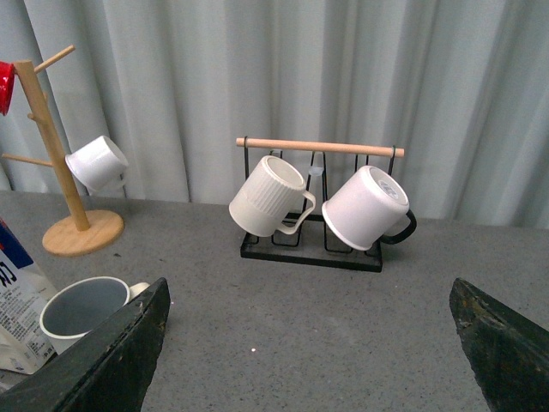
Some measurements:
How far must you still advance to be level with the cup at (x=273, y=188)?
0.347 m
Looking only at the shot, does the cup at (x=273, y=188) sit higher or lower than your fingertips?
higher
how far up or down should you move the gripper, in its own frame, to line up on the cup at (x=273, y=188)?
0.140 m down
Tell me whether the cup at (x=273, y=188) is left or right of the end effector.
left
